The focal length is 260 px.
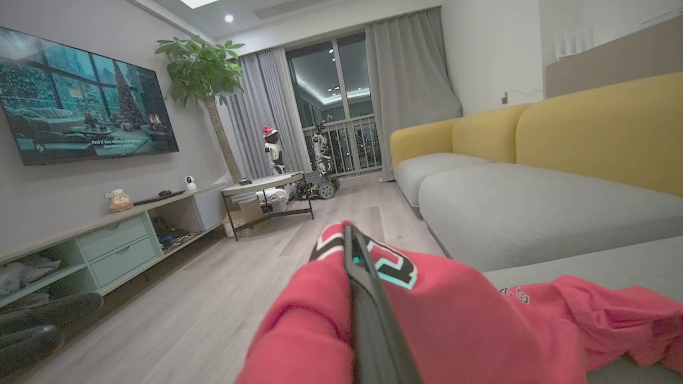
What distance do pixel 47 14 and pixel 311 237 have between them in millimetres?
2409

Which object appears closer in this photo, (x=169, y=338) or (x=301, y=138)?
(x=169, y=338)

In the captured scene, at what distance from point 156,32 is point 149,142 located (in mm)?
1347

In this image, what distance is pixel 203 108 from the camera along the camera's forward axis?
121.64 inches

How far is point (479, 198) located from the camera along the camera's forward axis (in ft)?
3.296

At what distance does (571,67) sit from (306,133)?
10.428 ft

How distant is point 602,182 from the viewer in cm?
90.0

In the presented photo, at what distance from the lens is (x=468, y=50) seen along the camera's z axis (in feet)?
8.996

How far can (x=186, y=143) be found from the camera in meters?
2.700

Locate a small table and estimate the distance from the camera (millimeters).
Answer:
(265, 184), 2231 millimeters

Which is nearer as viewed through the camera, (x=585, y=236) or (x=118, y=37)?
(x=585, y=236)

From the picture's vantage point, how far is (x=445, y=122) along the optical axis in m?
2.816

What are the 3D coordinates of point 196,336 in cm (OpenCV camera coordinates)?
(-61.8, 61.7, 112.6)

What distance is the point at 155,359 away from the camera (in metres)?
1.031

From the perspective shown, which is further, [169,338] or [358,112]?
[358,112]

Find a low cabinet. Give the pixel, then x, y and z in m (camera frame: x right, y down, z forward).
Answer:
[107, 235], at (-1.328, 0.245, 1.481)

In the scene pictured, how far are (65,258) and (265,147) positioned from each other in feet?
7.857

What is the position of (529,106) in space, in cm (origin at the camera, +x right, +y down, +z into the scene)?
(111.6, -50.8, 155.4)

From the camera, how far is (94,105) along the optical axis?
1.805 m
